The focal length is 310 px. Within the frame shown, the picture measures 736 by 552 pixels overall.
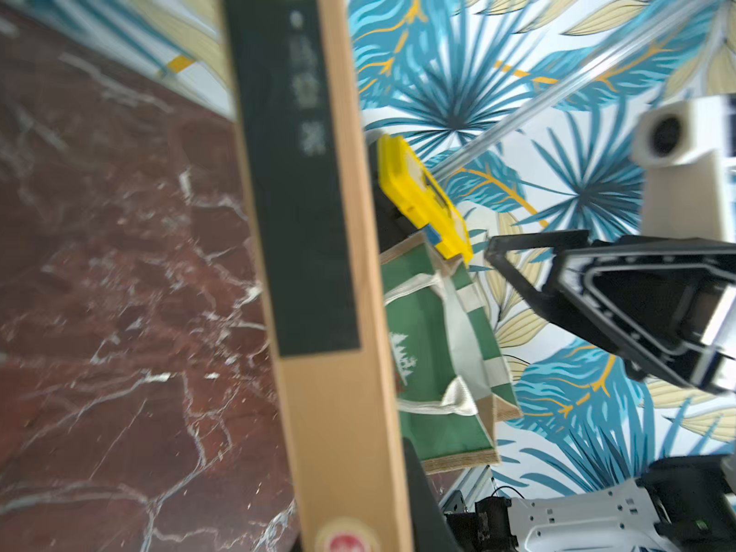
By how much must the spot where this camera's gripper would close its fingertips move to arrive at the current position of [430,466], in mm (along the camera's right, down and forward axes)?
(71, 157, 262)

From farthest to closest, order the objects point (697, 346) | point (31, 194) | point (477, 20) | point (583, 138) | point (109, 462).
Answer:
point (583, 138) > point (477, 20) > point (31, 194) > point (109, 462) > point (697, 346)

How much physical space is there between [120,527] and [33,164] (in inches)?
12.58

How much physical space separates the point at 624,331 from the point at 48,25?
614 mm

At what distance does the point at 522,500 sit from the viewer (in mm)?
483

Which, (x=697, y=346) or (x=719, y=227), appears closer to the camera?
(x=697, y=346)

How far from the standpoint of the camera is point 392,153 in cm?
66.0

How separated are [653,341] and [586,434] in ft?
2.44

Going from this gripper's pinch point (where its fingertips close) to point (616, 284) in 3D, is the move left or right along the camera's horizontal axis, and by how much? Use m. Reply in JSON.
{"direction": "right", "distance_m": 0.132}

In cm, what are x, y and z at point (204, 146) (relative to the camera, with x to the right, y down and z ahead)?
(-25.1, -18.6, 47.6)

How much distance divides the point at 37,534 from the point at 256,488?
17.6 centimetres

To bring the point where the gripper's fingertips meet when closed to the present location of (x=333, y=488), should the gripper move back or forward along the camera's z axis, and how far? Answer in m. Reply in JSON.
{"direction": "back", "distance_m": 0.041}

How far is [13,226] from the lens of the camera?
274 mm

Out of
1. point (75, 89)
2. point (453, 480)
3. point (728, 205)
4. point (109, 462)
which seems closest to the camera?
point (728, 205)

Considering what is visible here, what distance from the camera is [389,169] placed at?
24.80 inches

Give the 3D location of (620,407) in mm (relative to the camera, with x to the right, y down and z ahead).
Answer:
(561, 273, 678)

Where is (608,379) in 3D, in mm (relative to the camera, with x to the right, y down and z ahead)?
(546, 220, 692)

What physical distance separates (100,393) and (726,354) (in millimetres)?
432

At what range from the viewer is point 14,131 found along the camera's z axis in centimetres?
29.8

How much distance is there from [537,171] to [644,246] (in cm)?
77.7

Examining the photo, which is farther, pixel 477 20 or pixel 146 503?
pixel 477 20

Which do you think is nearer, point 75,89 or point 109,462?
point 109,462

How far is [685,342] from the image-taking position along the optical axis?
0.14 m

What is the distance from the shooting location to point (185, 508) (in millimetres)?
295

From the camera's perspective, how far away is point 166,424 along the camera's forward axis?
1.010ft

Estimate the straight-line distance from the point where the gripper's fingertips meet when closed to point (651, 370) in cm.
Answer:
14.8

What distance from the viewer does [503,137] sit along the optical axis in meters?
0.87
